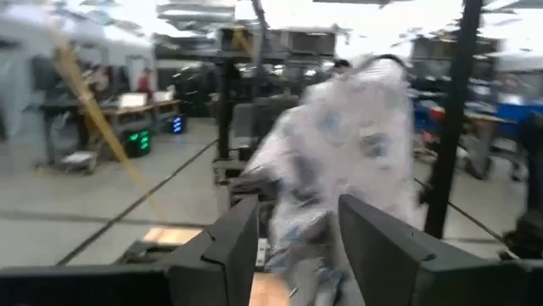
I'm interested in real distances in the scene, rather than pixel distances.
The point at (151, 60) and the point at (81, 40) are 1.19 m apart.
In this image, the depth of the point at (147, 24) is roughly 5.22 m.
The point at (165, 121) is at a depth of 5.84 m.
